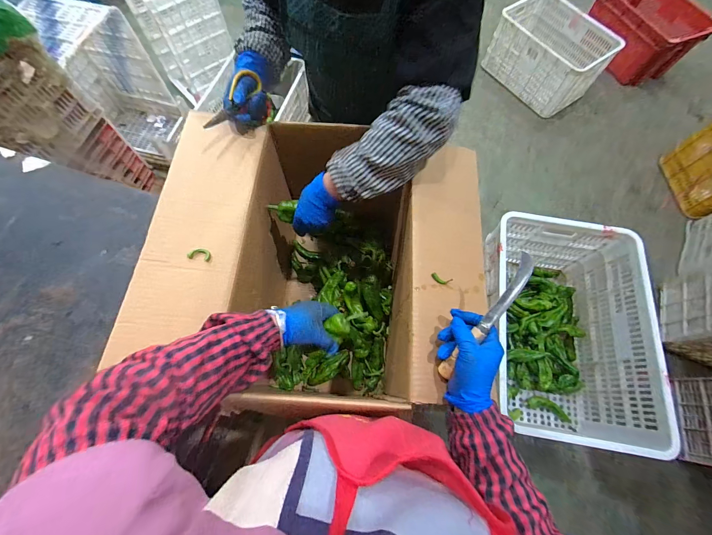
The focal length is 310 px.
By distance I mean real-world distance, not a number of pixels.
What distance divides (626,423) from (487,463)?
795 mm

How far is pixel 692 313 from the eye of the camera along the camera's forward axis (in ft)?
3.980

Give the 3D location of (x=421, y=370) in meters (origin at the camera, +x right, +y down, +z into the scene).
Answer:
(0.096, 0.150, 0.448)

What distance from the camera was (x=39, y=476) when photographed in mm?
224

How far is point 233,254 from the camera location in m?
0.507

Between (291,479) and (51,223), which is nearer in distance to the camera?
(291,479)

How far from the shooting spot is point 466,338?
42.1 cm

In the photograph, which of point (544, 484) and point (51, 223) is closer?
point (51, 223)

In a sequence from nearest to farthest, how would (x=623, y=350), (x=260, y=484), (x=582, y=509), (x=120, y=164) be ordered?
1. (x=260, y=484)
2. (x=623, y=350)
3. (x=582, y=509)
4. (x=120, y=164)

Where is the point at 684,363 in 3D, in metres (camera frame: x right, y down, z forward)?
(1.636, 0.480, 1.533)

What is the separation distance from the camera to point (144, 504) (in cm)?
20.9

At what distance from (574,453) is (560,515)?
282mm

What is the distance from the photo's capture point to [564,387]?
3.327 ft

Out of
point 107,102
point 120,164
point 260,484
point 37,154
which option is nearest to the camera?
point 260,484

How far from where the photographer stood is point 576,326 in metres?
1.065

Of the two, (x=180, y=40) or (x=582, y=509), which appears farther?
(x=180, y=40)

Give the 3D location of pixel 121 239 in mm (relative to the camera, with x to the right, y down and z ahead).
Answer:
(-480, -58, 629)

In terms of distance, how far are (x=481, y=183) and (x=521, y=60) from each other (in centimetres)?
67.2

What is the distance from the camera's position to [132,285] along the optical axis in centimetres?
46.8

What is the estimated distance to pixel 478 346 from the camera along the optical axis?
0.411 meters

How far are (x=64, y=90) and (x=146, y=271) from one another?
116.3cm

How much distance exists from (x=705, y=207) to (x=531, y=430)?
51.70 inches

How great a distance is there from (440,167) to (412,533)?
537 mm
